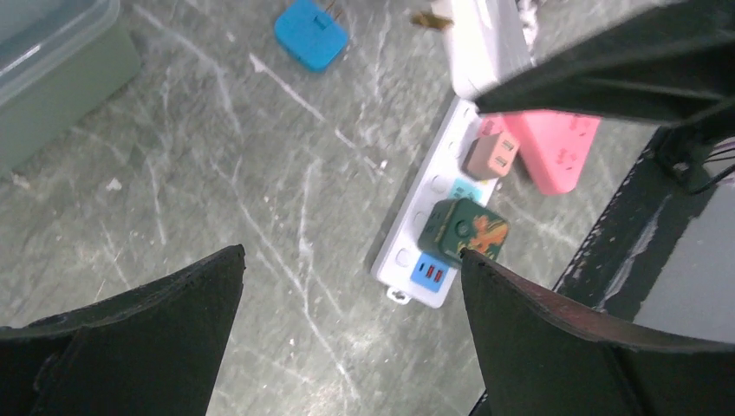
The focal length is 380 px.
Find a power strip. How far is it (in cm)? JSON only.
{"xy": [442, 182], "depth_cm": 38.8}
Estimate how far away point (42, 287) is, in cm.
32.3
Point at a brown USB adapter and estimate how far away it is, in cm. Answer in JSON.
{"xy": [493, 151], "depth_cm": 35.1}
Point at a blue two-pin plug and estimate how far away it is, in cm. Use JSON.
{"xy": [309, 35], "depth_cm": 37.7}
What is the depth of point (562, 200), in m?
0.460
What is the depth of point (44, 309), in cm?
32.3
